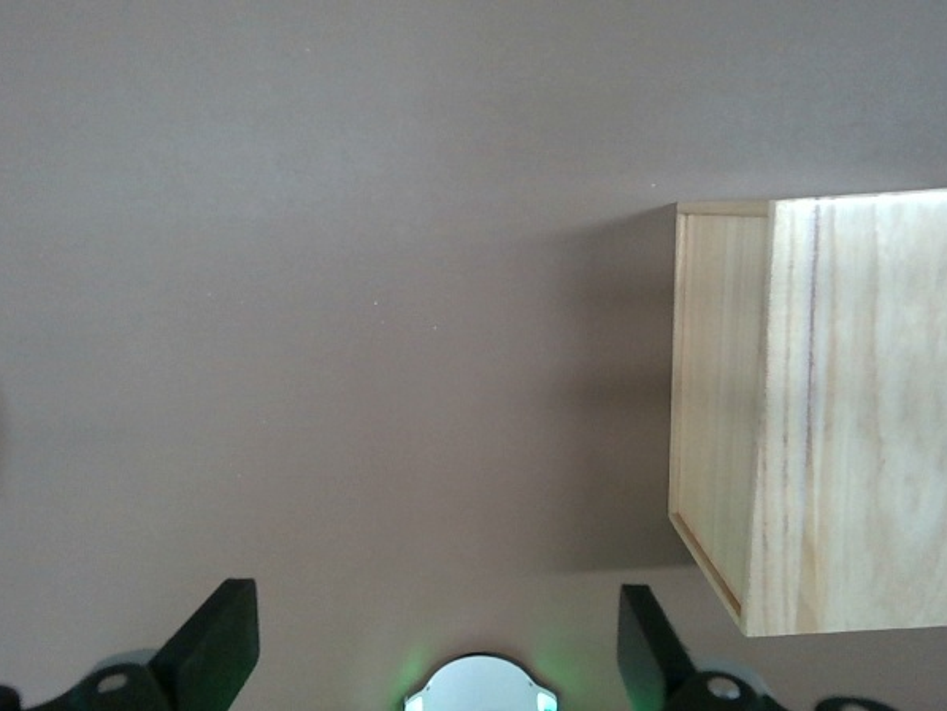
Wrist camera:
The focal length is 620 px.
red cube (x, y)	no red cube visible
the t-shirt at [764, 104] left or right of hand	can't see any t-shirt
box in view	yes
